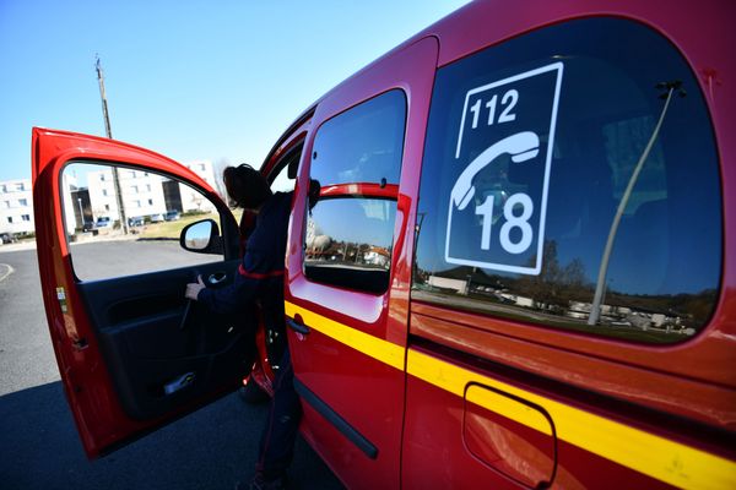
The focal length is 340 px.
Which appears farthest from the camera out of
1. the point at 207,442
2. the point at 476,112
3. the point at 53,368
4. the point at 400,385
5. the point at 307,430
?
the point at 53,368

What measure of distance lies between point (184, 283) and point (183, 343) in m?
0.40

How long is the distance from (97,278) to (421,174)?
6.74ft

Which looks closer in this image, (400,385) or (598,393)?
(598,393)

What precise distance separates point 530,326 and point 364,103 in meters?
1.07

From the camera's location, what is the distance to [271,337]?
2.58m

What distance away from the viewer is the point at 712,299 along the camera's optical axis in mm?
570

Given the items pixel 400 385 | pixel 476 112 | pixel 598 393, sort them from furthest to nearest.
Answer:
1. pixel 400 385
2. pixel 476 112
3. pixel 598 393

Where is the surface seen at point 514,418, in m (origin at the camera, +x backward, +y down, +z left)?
(-0.80, 0.41, -0.34)

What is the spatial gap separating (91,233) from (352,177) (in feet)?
6.90

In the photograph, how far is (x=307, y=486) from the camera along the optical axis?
2123 mm

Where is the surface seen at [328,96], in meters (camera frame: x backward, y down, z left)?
(-1.75, -0.76, 0.20)

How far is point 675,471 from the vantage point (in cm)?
59

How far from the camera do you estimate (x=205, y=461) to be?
2.40 meters

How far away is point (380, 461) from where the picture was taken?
1260mm

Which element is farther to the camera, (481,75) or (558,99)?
(481,75)

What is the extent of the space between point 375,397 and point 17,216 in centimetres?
5969

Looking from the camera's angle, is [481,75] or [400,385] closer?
[481,75]

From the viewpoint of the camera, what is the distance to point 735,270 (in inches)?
21.6

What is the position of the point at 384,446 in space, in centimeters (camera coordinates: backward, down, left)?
(-123, 72, -6)

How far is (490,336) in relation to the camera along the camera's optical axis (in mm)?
872

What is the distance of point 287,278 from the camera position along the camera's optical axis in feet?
5.97

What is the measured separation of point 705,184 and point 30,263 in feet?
69.7
